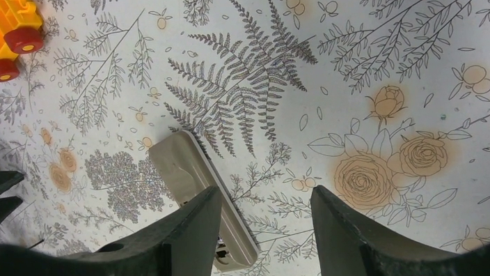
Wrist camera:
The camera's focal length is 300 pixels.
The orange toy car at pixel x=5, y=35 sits 26.3 cm from the camera.
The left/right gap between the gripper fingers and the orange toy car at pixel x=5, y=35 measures 23.1 cm left.
